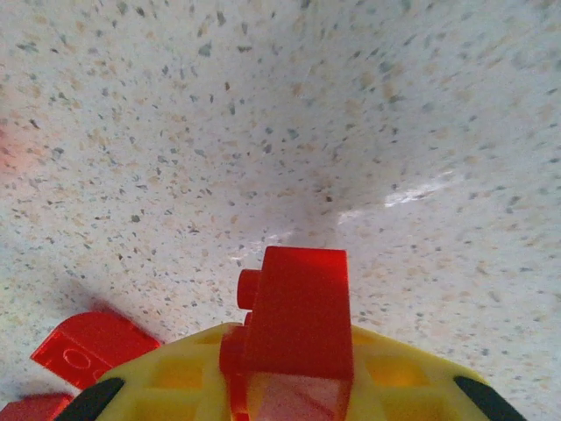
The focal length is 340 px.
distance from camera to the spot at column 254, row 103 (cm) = 10.7
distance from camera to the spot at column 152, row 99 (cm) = 11.2
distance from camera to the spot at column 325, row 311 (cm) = 7.1
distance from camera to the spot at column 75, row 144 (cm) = 12.4
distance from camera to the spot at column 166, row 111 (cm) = 11.3
